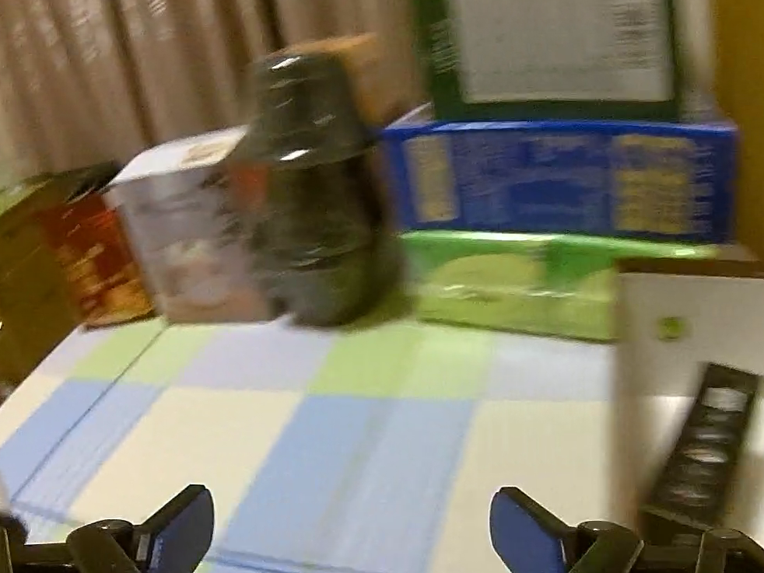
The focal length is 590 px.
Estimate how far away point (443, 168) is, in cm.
44.2
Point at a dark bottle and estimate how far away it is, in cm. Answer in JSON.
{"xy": [320, 231], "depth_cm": 50.2}
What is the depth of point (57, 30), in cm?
139.8
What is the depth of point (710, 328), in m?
0.348
